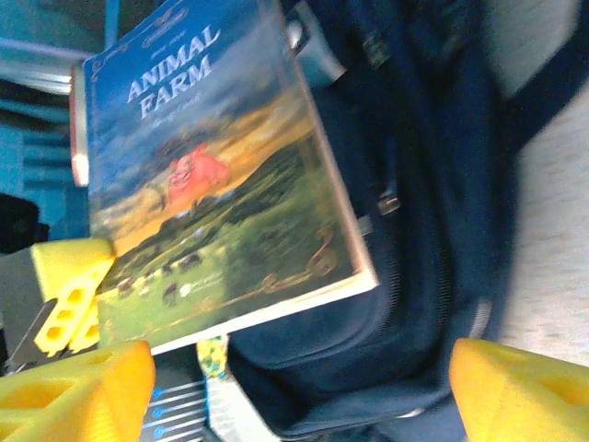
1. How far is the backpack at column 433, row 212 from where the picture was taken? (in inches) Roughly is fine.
7 in
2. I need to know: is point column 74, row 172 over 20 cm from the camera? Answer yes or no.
yes
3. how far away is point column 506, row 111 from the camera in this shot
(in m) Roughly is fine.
0.17 m
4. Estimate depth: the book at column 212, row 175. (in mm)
179 mm
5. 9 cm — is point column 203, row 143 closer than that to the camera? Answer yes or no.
no
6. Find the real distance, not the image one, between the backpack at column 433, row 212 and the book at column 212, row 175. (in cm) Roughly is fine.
11 cm
